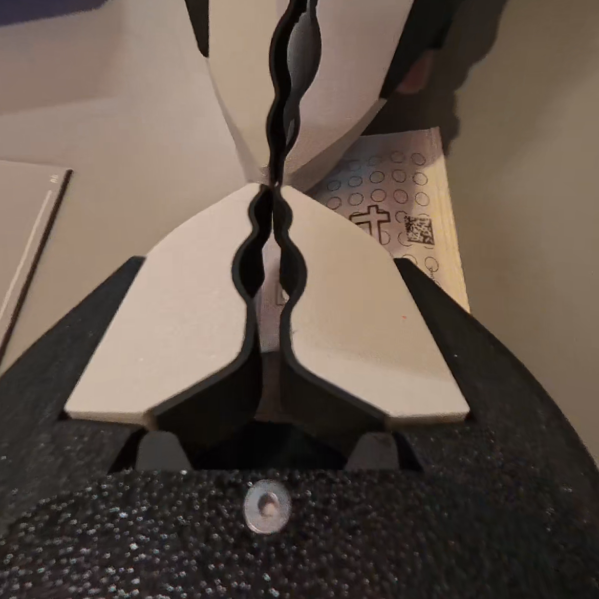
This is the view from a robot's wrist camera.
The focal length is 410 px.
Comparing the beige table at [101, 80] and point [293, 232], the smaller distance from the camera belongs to point [293, 232].
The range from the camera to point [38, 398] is 66 millimetres.
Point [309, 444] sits 150 millimetres from the camera.
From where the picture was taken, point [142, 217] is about 167 millimetres away.
